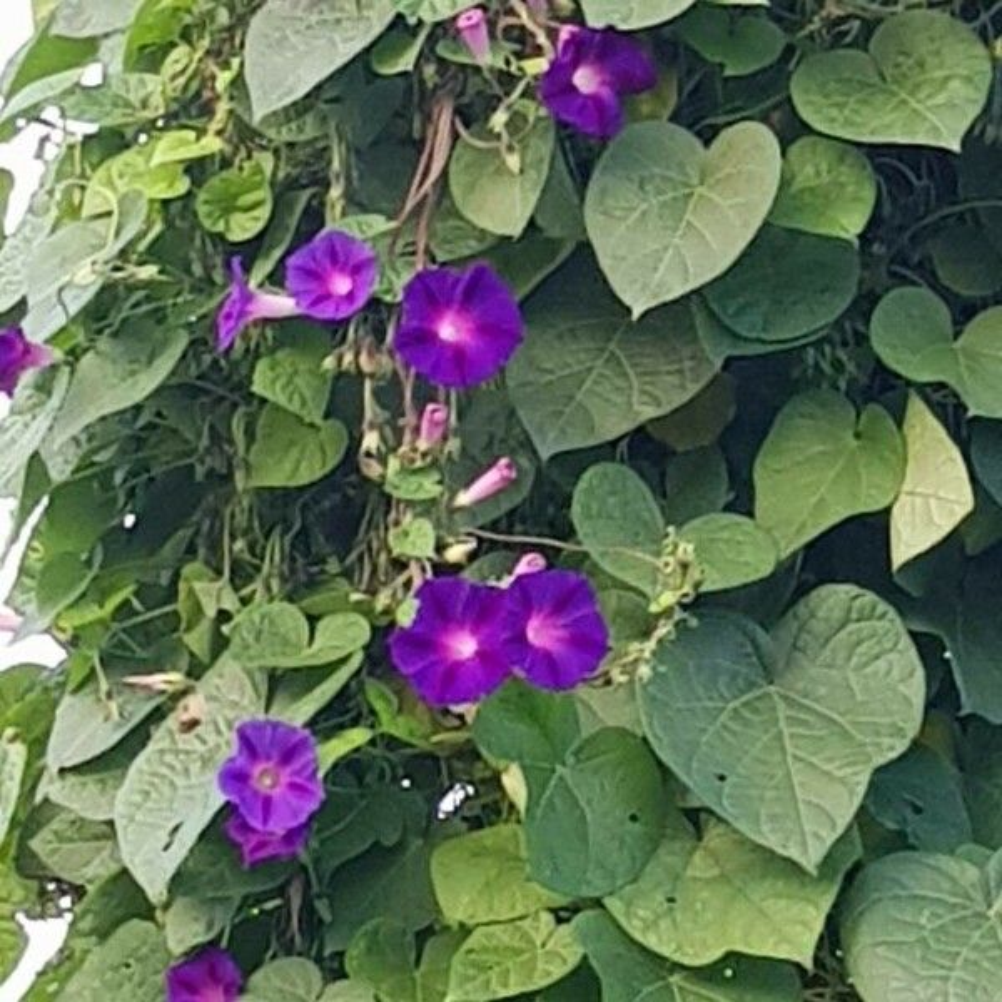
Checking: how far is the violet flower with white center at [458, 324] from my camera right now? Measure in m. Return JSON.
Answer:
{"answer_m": 1.605}
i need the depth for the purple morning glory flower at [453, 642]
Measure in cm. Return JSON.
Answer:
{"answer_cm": 155.4}
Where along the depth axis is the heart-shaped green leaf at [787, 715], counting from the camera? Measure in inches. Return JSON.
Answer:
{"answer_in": 62.8}
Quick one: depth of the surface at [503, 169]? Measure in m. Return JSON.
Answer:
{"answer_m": 1.668}
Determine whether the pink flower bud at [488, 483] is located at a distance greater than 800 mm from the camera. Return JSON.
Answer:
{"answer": true}
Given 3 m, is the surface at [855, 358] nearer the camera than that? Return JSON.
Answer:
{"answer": true}
